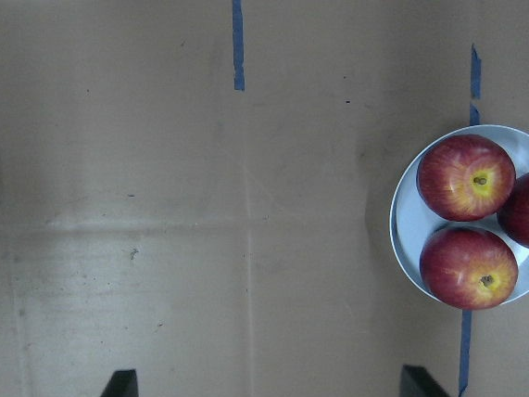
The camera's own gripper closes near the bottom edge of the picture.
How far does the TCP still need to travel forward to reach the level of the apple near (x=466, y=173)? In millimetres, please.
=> 220 mm.
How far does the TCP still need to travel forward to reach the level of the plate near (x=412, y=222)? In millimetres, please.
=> 283 mm.
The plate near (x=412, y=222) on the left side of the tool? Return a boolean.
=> False
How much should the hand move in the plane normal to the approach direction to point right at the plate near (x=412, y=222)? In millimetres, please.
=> 167 mm to the right; 31 mm up.
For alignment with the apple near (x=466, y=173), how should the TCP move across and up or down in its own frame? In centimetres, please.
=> 18.5 cm to the right; 7.9 cm up.
